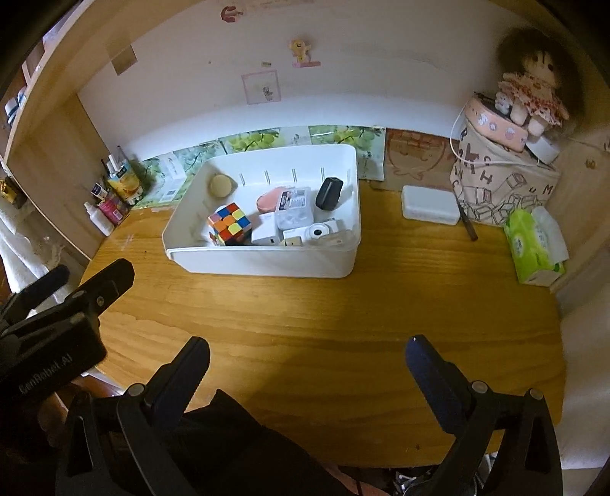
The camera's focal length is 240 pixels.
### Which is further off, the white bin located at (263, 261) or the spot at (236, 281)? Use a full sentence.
Of the two, the white bin located at (263, 261) and the spot at (236, 281), the farther is the spot at (236, 281).

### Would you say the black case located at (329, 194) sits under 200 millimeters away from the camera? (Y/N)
N

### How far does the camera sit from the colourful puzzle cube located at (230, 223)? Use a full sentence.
The estimated depth of the colourful puzzle cube located at (230, 223) from the camera is 355 millimeters.

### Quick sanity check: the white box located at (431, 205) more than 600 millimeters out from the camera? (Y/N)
N

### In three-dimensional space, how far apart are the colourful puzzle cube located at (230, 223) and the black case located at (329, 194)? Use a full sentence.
A string stretched from the colourful puzzle cube located at (230, 223) to the black case located at (329, 194) would measure 169 millimeters.

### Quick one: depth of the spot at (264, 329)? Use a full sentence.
The picture puts the spot at (264, 329) at a depth of 320 millimeters.

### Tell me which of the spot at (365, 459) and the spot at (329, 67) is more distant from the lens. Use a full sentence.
Looking at the spot at (365, 459) and the spot at (329, 67), the one further back is the spot at (329, 67).

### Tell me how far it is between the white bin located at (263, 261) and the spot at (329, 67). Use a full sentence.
The segment joining the white bin located at (263, 261) and the spot at (329, 67) has a length of 355 millimeters.

